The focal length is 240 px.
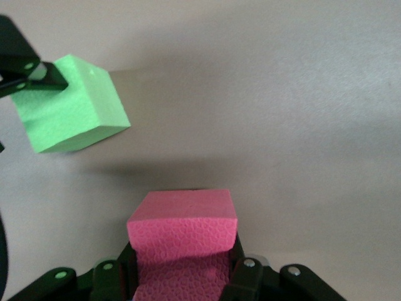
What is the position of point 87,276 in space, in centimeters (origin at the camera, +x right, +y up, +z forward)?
(-5.5, -6.0, 11.5)

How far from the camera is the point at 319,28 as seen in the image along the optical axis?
20.9 centimetres

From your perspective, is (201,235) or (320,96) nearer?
(201,235)

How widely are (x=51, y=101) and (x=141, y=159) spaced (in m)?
0.094

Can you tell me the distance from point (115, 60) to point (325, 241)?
0.879ft

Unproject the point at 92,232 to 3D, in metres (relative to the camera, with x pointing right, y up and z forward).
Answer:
(-0.119, -0.088, 0.263)

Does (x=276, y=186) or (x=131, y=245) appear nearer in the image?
(x=131, y=245)

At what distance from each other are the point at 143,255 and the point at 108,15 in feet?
0.750

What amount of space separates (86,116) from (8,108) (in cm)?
15.1

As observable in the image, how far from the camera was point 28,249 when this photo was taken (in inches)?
10.98

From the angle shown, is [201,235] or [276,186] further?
[276,186]

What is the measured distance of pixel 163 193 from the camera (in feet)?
0.586

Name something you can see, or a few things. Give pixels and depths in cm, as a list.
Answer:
- red foam cube [183,235]: 12.8 cm

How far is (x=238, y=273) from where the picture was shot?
10.7 cm

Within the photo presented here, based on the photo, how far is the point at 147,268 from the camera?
132 mm

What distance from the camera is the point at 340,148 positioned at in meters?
0.214

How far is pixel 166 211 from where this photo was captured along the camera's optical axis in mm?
140

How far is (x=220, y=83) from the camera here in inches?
8.93
